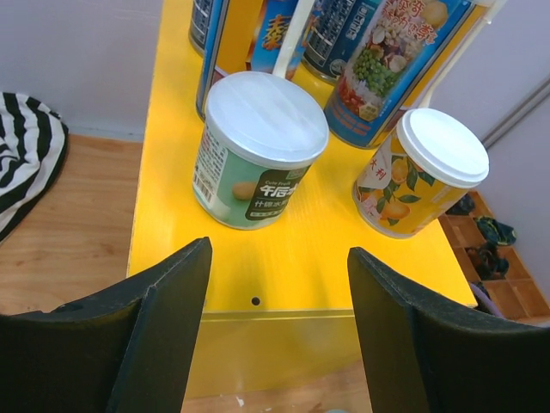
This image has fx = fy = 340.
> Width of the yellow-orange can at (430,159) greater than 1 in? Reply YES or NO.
YES
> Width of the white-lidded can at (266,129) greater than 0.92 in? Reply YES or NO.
YES
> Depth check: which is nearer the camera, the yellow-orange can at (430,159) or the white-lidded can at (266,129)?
the white-lidded can
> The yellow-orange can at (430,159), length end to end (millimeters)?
94 mm
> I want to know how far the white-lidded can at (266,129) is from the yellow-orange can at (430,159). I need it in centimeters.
10.3 cm
